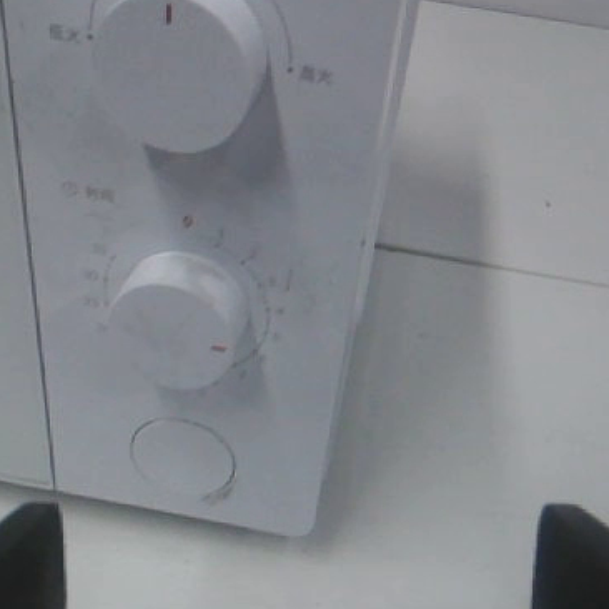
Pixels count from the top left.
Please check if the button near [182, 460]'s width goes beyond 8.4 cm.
No
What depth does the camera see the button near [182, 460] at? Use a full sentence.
The button near [182, 460] has a depth from the camera of 27.5 cm.
